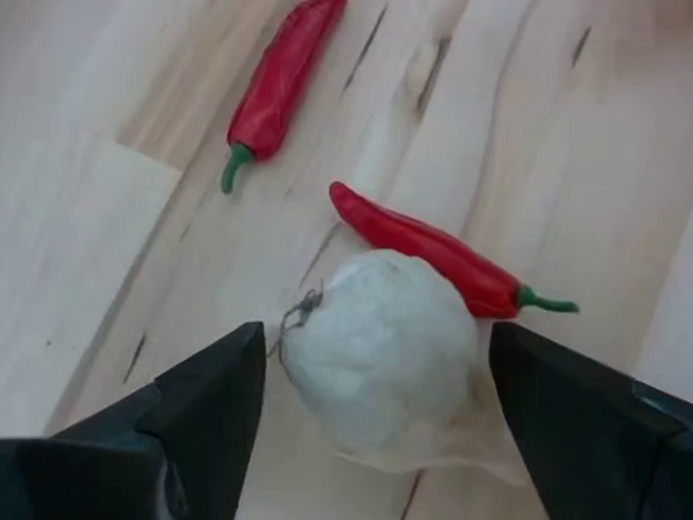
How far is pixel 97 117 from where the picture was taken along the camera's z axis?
13.2cm

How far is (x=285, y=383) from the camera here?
0.385 ft

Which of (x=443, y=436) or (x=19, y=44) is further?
(x=19, y=44)

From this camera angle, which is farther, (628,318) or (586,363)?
(628,318)

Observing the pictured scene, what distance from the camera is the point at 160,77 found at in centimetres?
13.3

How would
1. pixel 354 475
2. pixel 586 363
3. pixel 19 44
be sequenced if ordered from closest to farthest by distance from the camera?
1. pixel 586 363
2. pixel 354 475
3. pixel 19 44

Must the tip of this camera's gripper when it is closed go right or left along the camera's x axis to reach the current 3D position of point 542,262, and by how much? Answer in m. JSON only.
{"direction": "right", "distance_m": 0.043}

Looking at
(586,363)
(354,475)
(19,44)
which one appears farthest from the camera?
(19,44)

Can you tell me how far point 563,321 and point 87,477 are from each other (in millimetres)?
109

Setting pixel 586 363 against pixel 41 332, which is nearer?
pixel 586 363

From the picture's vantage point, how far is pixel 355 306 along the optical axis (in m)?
0.09

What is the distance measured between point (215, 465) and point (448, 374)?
0.147ft

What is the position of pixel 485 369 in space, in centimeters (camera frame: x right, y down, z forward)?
(3.4, 2.7, 11.6)

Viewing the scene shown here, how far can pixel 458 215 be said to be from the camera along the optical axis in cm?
12.4

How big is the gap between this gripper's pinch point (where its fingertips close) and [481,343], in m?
0.03

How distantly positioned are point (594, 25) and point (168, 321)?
0.14 m

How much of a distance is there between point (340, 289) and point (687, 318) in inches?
3.57

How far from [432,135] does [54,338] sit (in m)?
0.12

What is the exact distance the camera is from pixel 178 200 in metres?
0.13

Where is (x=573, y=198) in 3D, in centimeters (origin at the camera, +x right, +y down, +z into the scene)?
(6.0, -1.6, 12.4)

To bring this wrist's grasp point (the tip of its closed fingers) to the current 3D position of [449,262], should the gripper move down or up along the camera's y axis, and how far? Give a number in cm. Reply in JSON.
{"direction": "up", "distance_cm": 2.0}

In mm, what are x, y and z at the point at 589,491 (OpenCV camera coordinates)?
(38, 36, 72)

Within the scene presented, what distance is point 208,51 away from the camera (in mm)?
134

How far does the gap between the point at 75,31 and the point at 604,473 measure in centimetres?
16.9

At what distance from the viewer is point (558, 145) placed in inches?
4.99

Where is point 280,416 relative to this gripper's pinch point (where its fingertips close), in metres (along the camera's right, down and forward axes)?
(-0.024, 0.019, 0.006)

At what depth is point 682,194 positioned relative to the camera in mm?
124
